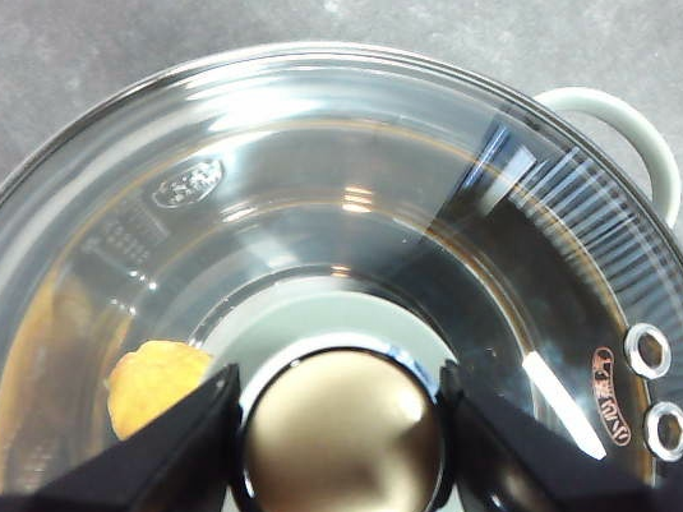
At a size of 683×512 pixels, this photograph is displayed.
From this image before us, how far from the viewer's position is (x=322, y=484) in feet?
0.34

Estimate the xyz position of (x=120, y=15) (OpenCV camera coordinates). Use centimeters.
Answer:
(-12.9, -14.1, 34.4)

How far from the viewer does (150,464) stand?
0.283 ft

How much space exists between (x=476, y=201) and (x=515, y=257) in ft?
0.07

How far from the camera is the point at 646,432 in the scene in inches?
7.07

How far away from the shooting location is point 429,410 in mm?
109

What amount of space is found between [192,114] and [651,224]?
0.14 metres

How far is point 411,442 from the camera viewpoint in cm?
10.7

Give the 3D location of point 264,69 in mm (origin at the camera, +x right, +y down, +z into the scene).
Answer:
(-23, -56, 175)

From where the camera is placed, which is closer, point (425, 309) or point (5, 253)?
point (5, 253)

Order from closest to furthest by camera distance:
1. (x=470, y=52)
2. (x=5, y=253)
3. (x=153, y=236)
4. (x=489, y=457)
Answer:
(x=489, y=457) → (x=5, y=253) → (x=153, y=236) → (x=470, y=52)

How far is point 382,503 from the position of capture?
105mm

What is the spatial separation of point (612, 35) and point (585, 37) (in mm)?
18

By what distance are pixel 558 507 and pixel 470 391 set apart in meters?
0.04

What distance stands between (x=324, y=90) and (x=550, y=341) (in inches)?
4.32

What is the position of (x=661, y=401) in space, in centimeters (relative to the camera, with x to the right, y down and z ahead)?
(9.9, 4.5, 17.9)

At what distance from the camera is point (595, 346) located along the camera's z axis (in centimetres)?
18.7

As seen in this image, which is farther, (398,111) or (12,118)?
(12,118)

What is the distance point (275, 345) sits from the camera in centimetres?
11.8

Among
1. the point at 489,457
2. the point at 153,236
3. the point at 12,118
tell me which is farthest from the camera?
the point at 12,118

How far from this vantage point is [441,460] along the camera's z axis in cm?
10.9

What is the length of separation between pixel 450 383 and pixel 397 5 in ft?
0.99

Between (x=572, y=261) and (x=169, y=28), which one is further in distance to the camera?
(x=169, y=28)
